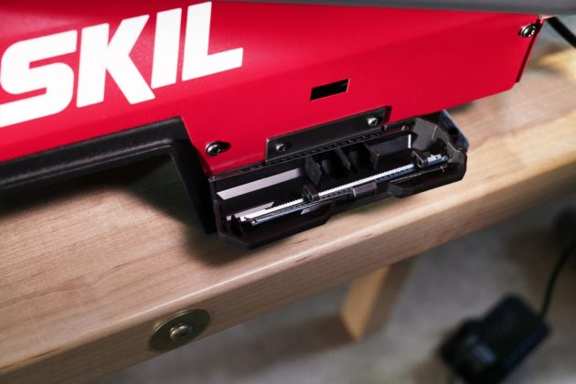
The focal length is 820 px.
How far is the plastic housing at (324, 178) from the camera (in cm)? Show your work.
Endpoints: (213, 209), (459, 128)
True size ~ 14.1 cm
Apparent size = sqrt((459 - 213)**2 + (209 - 128)**2) = 259 px
Depth = focal length * true size / apparent size = 820 * 14.1 / 259 = 44.6 cm
